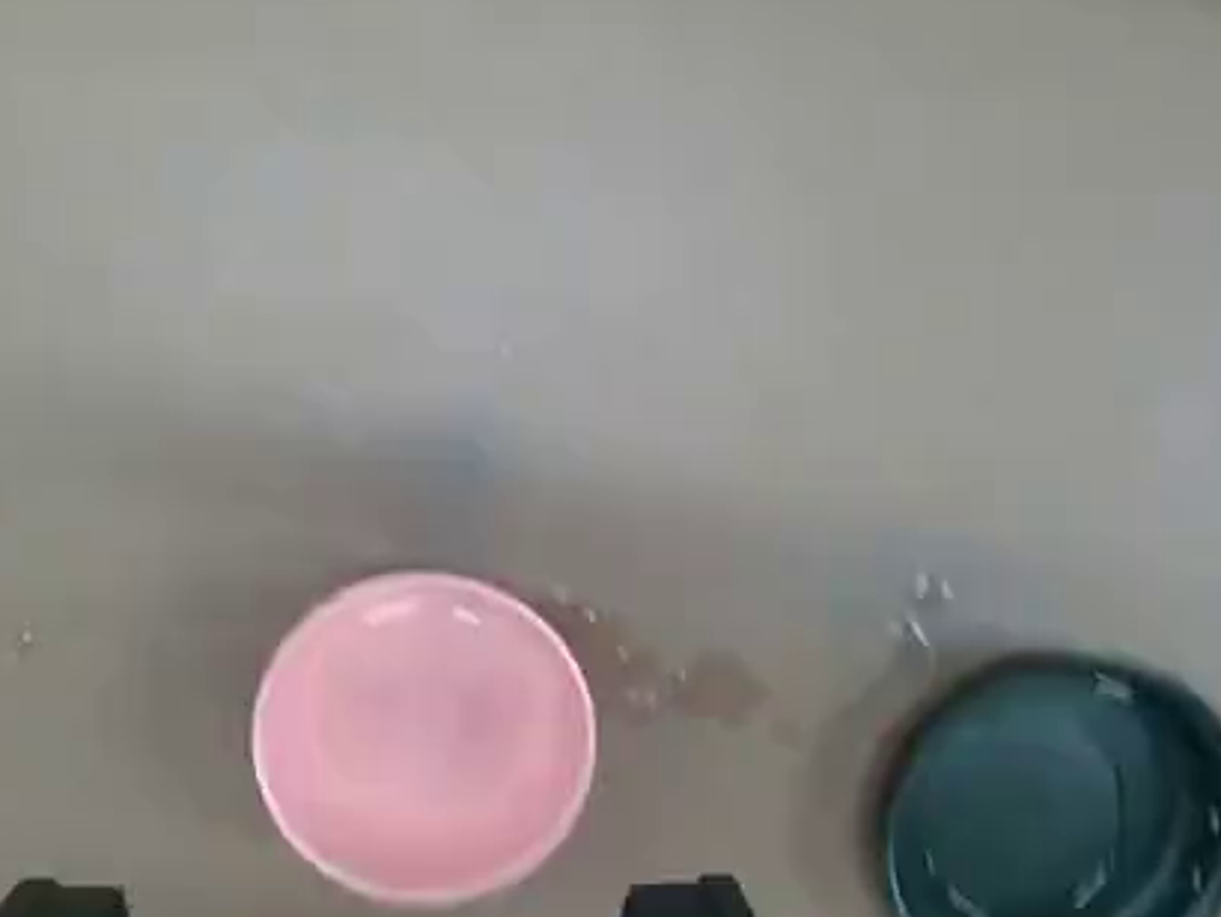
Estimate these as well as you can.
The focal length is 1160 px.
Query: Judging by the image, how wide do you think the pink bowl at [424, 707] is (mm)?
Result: Roughly 136 mm
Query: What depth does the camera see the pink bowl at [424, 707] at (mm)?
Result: Roughly 488 mm
